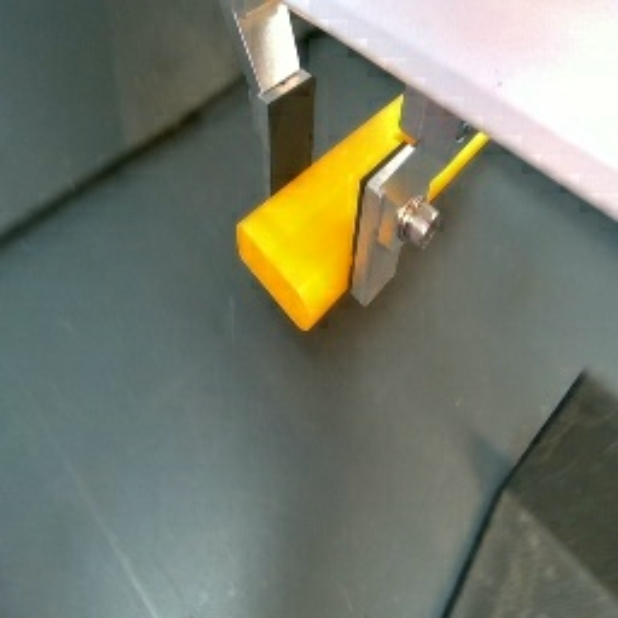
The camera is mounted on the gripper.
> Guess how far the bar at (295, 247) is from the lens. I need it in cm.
14.6 cm
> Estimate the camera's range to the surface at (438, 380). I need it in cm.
15.8 cm
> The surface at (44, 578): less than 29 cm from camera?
yes
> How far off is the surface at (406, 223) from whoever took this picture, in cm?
11.5 cm
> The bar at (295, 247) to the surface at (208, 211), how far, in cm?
6.7 cm
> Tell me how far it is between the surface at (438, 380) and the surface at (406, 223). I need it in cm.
6.5 cm
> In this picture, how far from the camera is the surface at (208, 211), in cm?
19.2 cm
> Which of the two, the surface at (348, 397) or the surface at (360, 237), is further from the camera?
the surface at (348, 397)
